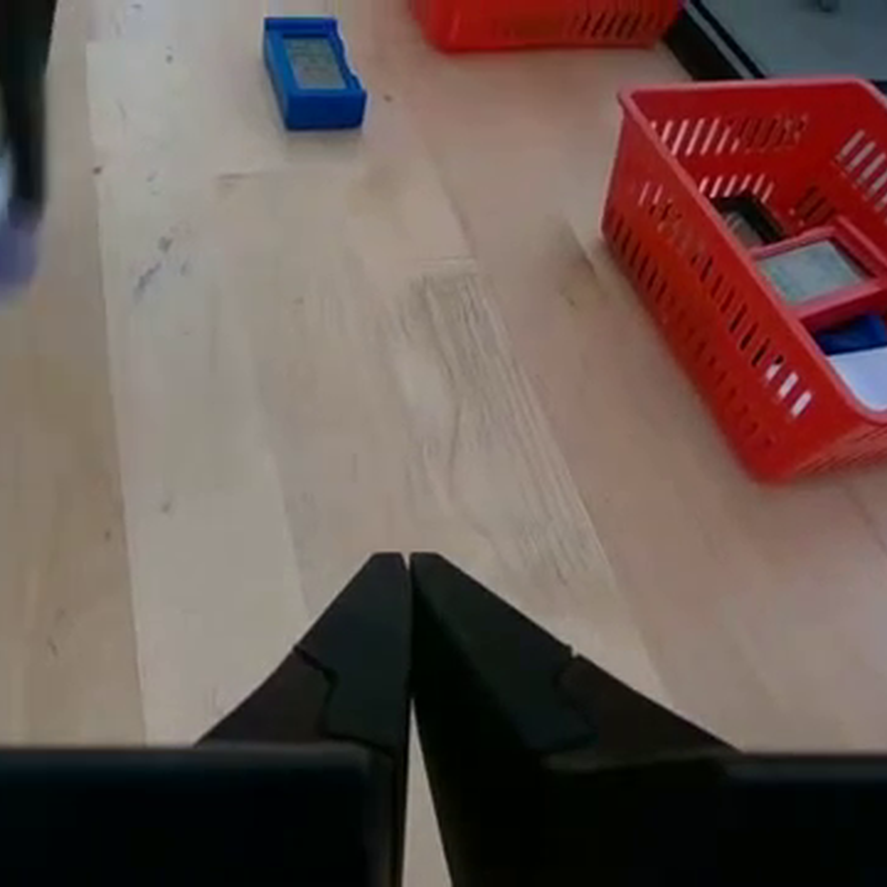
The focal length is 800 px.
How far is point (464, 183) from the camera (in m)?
0.34
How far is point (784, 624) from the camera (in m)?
0.24
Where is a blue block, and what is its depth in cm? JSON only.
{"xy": [319, 107], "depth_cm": 34.0}
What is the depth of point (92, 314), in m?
0.28
